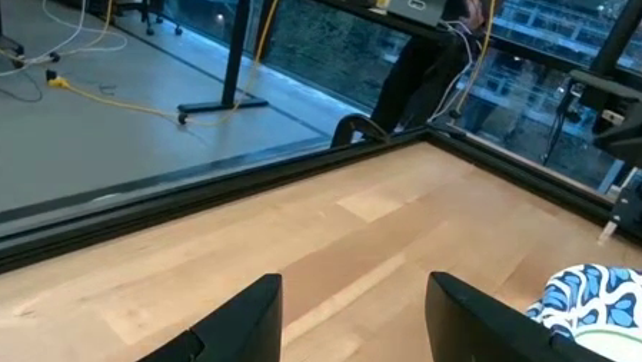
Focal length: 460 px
the spot at pixel x=309, y=77 camera distance: 402.8cm
the spot at pixel x=246, y=329 → the spot at pixel x=32, y=113 length: 291.7cm
the spot at pixel x=272, y=233 vs the spot at pixel x=246, y=329 depth delta: 33.9cm
farther of the spot at pixel x=376, y=168 and the spot at pixel x=32, y=113: the spot at pixel x=32, y=113
